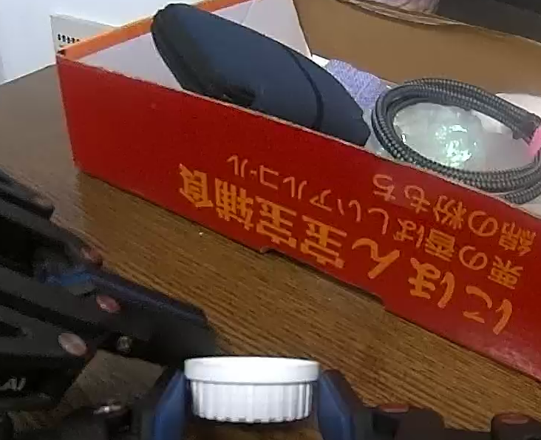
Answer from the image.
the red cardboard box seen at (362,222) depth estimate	20.0 centimetres
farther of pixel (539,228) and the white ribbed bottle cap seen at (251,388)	pixel (539,228)
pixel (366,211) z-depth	19.7 centimetres
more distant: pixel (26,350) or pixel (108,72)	pixel (108,72)
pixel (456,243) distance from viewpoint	18.1 centimetres
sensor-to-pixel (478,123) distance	25.3 centimetres
